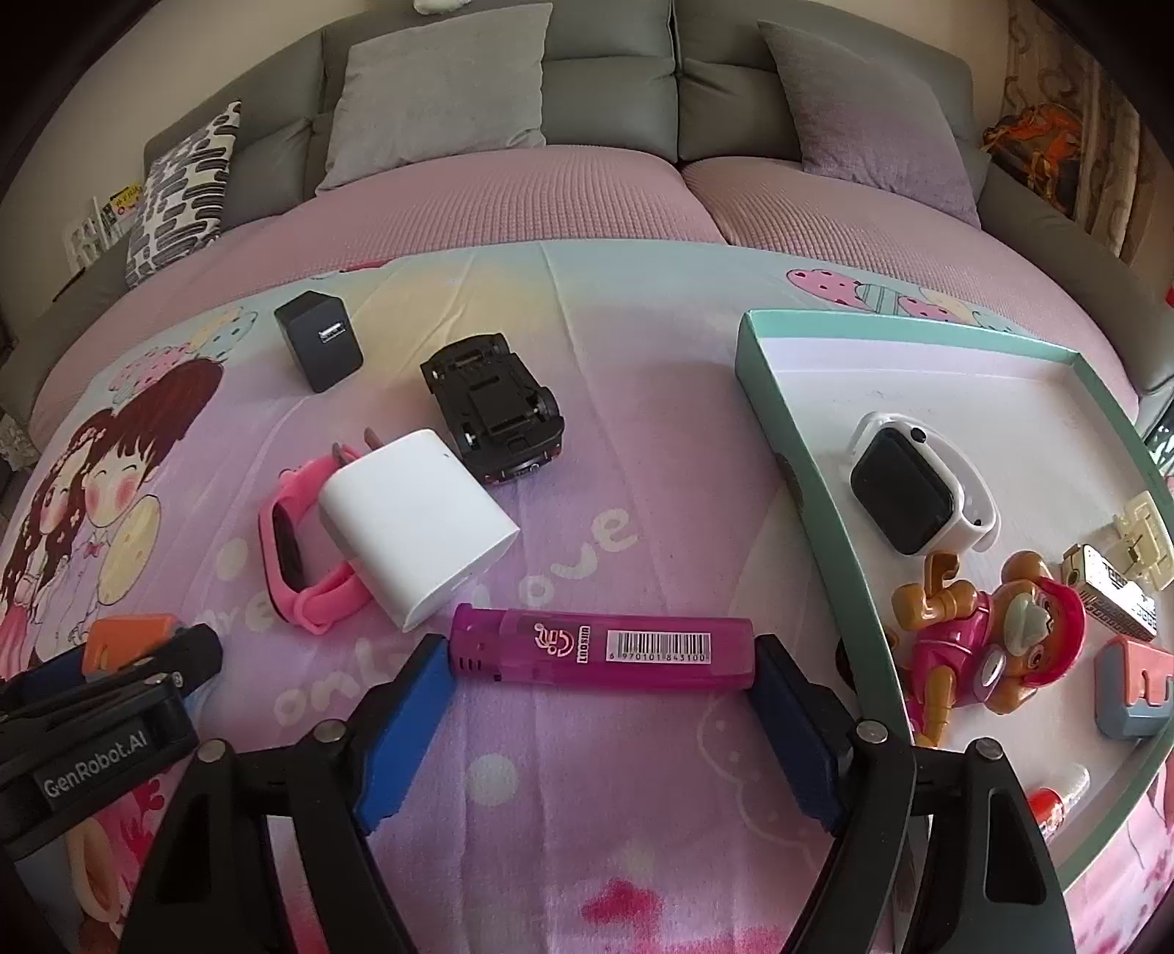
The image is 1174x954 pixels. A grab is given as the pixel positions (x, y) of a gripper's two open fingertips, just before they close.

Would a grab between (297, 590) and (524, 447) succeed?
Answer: Yes

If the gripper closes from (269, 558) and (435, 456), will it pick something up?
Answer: No

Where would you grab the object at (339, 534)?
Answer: [[327, 545], [550, 564]]

